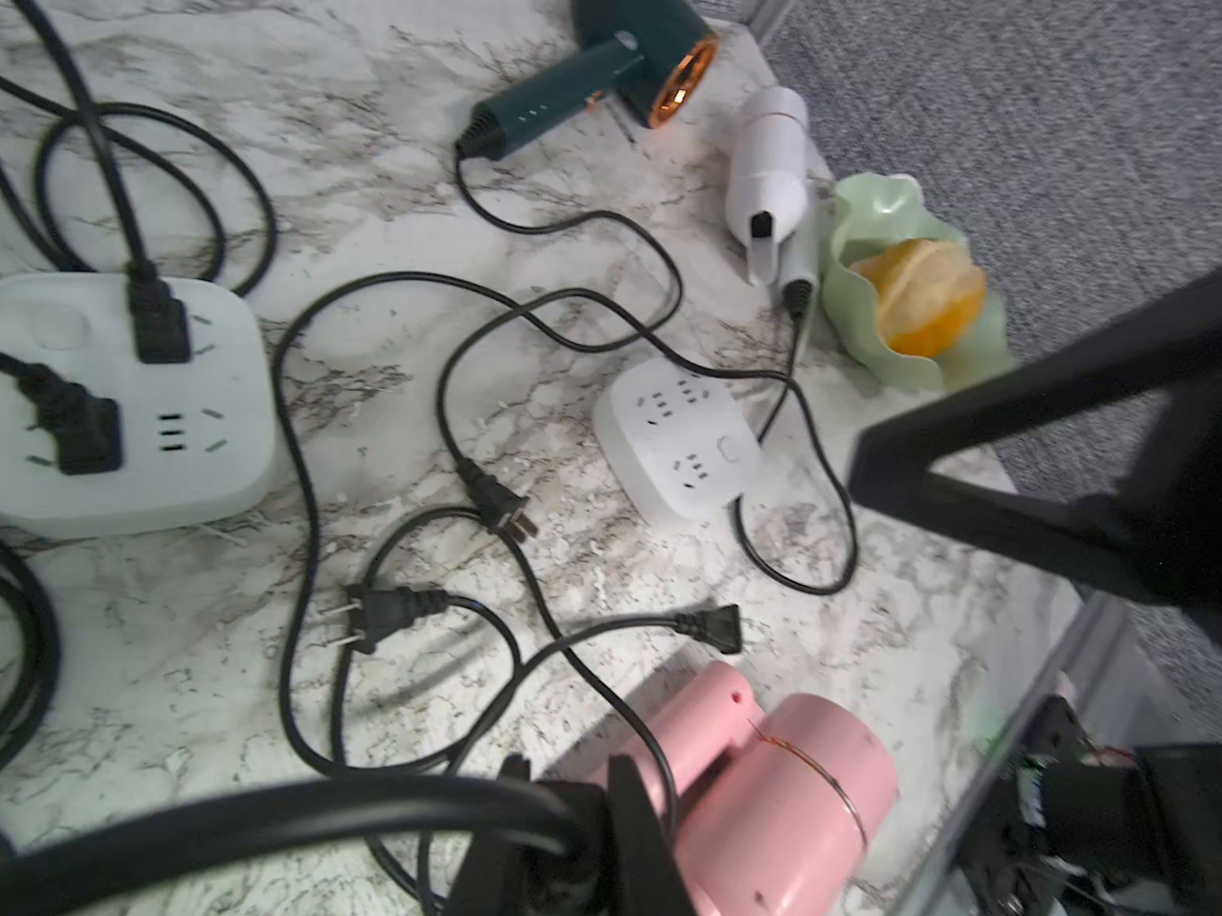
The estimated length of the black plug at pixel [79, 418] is 0.036 m.
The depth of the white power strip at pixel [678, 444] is 0.316 m.
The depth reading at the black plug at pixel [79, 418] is 0.178 m.
